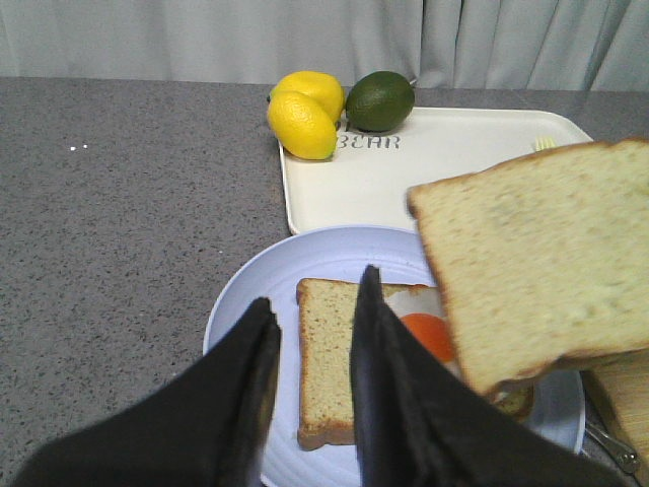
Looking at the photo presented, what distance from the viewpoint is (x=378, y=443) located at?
0.088 metres

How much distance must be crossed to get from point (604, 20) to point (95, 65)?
27.78 inches

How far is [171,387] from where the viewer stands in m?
0.074

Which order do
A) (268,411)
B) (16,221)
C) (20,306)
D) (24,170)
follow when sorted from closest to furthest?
(268,411)
(20,306)
(16,221)
(24,170)

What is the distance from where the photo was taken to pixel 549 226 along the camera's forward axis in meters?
0.218

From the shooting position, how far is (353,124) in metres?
0.572

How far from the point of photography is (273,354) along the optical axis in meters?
0.101

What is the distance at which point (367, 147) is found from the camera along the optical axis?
555 millimetres

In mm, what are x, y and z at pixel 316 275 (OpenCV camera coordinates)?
(-6, 41, 373)

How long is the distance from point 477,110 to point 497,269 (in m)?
0.472

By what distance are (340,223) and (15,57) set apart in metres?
0.468

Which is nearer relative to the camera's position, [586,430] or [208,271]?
[586,430]

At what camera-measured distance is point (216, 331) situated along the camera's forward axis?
302 millimetres

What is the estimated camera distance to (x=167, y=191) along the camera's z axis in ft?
1.508

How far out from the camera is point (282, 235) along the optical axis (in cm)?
42.4

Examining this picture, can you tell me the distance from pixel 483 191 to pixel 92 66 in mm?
569

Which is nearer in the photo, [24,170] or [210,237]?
[210,237]

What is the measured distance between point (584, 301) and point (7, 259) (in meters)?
0.381

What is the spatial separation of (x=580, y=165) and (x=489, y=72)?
0.557 m

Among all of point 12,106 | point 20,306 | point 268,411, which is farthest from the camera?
point 12,106

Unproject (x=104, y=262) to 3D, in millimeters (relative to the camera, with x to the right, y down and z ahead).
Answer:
(-167, 31, 379)

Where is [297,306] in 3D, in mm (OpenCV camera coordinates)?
(-20, 61, 352)

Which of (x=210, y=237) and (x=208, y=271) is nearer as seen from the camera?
(x=208, y=271)
